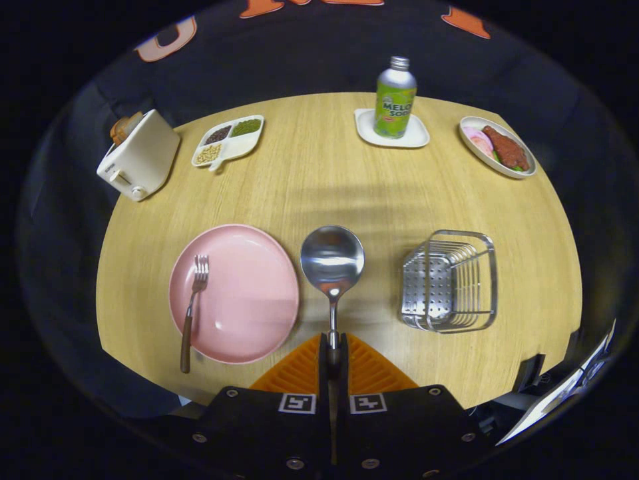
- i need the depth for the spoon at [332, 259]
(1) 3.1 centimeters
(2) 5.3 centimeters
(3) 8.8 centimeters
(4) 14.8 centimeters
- 4
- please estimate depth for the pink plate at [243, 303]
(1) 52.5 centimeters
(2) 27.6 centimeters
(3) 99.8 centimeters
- 2
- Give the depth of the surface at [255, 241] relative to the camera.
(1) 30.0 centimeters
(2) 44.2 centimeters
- 1
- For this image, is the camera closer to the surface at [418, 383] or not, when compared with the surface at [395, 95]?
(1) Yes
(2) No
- 1
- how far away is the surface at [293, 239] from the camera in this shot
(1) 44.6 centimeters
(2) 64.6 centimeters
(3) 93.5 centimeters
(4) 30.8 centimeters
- 4
